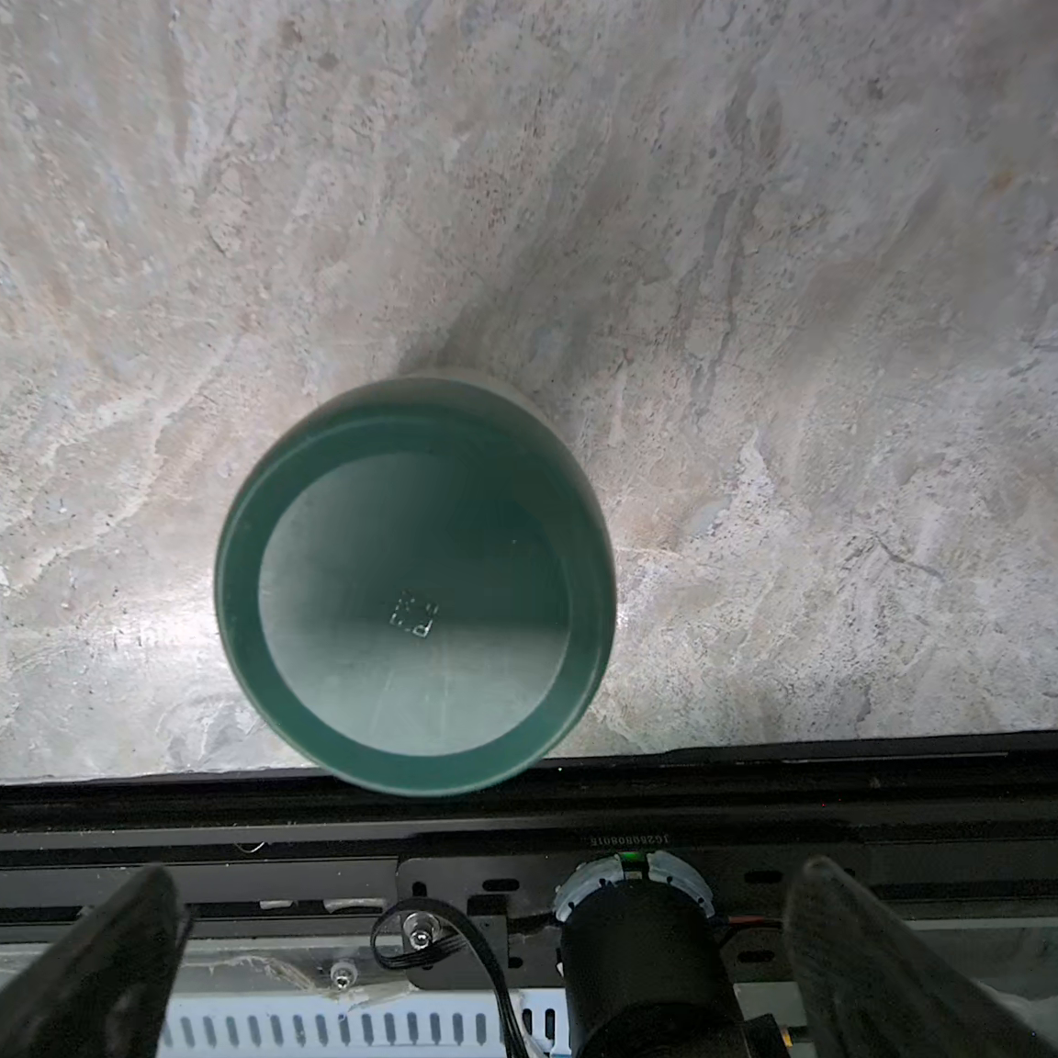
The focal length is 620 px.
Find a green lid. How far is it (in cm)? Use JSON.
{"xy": [414, 557], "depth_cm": 11.7}
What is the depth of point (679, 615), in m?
0.248
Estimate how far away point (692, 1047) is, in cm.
20.1
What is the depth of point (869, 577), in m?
0.243
